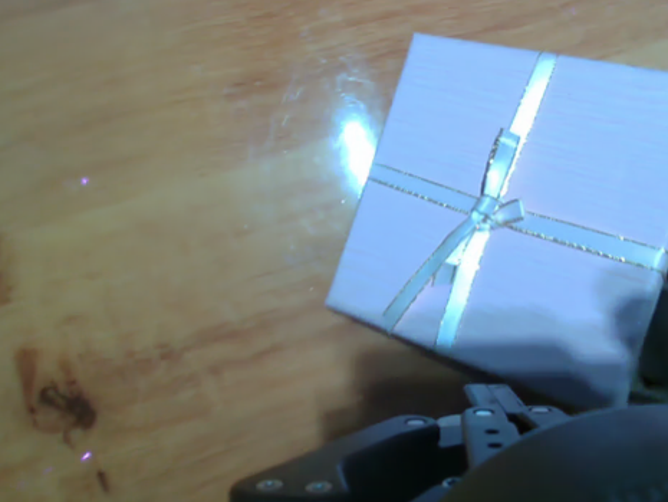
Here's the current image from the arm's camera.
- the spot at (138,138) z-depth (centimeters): 37.7
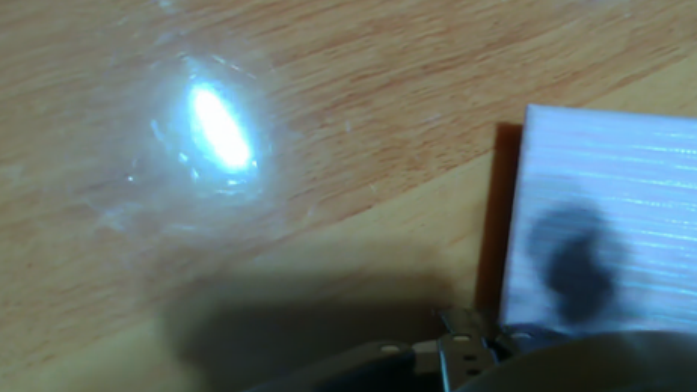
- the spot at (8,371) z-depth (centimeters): 21.2
